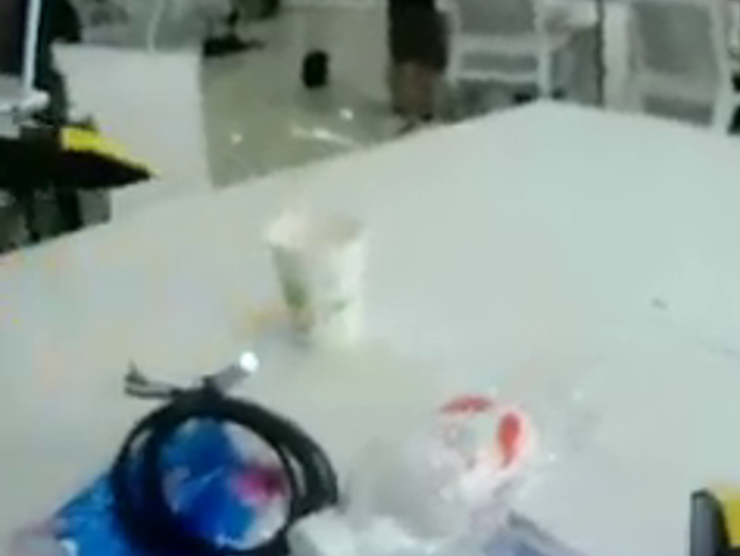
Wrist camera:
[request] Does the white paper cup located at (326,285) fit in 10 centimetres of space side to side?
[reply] yes
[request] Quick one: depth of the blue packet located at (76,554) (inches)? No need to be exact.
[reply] 10 inches
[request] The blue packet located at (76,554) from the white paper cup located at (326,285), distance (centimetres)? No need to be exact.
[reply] 24 centimetres
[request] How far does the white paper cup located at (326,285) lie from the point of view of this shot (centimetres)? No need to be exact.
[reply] 43 centimetres
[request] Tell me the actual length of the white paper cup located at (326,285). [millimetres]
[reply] 93 millimetres
